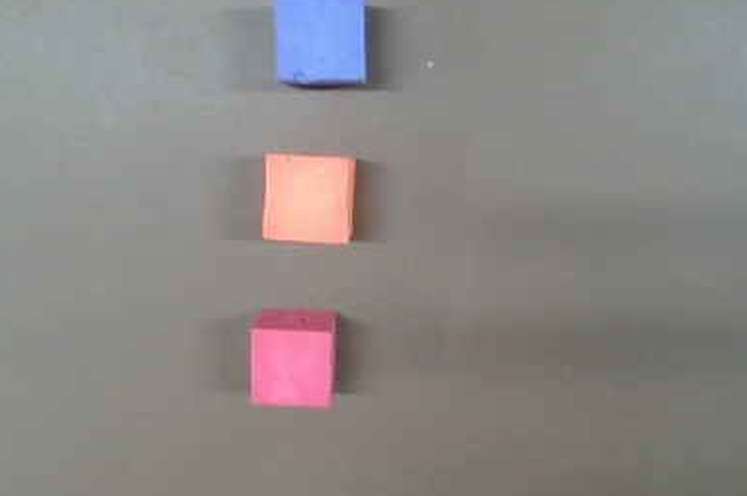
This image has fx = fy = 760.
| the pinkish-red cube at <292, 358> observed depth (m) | 0.566 |
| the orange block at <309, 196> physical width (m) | 0.065 |
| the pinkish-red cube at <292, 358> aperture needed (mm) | 64 |
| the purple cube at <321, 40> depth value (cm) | 51.8 |
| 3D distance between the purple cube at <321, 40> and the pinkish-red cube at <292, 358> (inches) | 9.0 |
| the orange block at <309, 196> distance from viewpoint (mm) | 545 |
